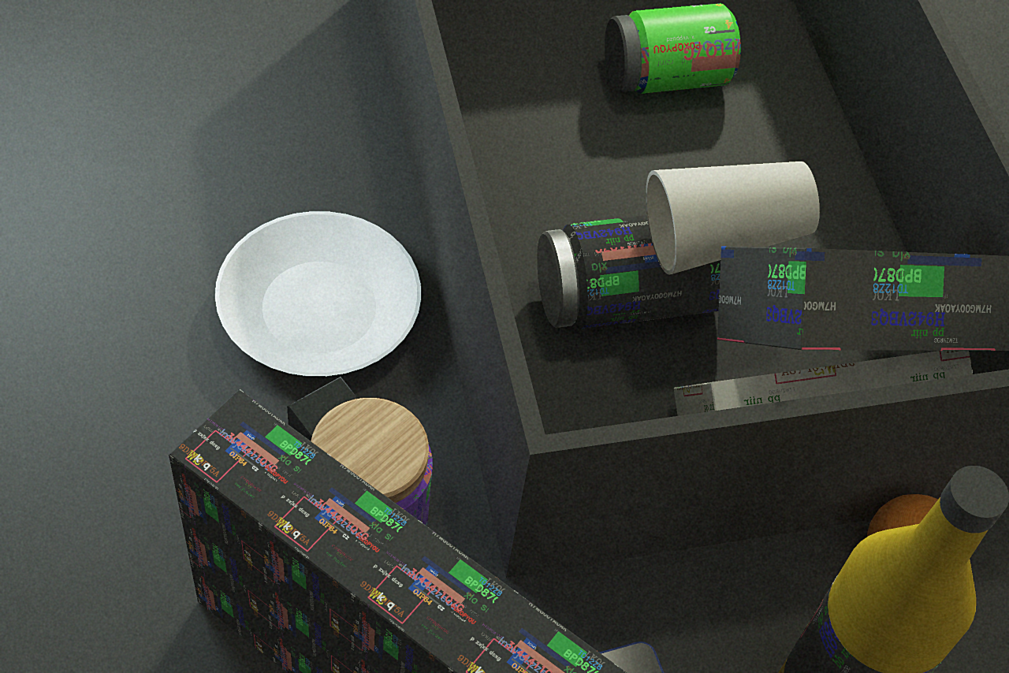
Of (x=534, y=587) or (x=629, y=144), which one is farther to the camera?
(x=629, y=144)

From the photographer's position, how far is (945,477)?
3.471 ft

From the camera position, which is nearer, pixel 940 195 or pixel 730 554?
pixel 730 554

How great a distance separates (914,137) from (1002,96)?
0.21 metres

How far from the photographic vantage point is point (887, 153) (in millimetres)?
1246

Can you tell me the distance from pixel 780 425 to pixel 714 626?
0.17 m

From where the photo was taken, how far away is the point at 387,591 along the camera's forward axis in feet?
2.66

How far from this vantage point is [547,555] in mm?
1026

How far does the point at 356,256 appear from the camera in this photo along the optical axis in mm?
1177

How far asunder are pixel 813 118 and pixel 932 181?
0.544ft

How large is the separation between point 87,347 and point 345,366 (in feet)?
0.64

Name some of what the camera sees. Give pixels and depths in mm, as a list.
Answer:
- jar (672, 49): 1261 mm
- cup (727, 210): 1051 mm

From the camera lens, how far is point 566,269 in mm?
1102

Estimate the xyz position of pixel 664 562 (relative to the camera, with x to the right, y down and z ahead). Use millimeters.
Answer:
(113, 159, 1058)

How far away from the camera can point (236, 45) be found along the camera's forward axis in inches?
51.51

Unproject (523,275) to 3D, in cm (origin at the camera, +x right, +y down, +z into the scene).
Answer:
(1.5, -4.8, 118.8)

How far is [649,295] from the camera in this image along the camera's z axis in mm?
1117

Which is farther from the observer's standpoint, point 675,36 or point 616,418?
point 675,36
